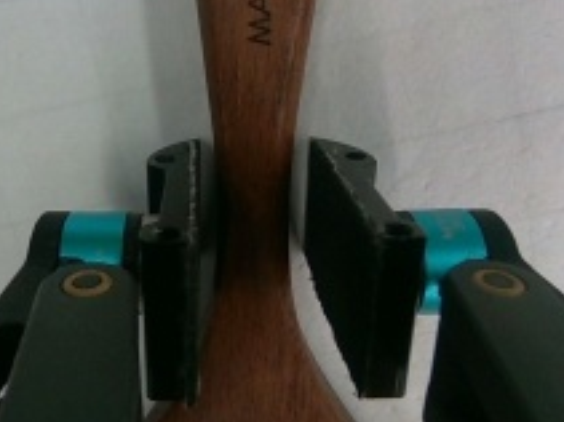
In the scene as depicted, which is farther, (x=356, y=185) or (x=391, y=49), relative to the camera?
(x=391, y=49)

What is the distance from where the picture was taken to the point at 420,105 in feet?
0.351

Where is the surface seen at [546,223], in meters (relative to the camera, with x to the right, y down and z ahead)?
(0.049, 0.002, 0.117)

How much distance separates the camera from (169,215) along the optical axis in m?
0.071

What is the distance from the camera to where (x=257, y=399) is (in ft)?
0.307

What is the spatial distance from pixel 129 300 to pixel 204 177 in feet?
0.099

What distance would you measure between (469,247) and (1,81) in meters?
0.080

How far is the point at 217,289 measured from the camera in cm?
9.1

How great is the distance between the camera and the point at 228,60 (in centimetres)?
8.3

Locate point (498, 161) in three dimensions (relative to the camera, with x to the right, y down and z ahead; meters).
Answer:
(0.039, -0.009, 0.112)

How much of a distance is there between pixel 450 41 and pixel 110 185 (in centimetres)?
6.6

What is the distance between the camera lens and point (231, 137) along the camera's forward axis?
8.7cm

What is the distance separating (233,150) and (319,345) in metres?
0.046

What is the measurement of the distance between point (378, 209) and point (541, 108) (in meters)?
0.052

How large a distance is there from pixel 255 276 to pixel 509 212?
0.053 metres

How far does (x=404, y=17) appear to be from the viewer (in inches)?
4.01

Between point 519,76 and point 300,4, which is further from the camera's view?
point 519,76

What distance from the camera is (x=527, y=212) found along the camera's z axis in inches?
4.57

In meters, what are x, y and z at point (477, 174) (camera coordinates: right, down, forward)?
(0.035, -0.007, 0.113)

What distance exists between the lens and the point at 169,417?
0.304 ft

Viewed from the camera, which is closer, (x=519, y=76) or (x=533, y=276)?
(x=533, y=276)
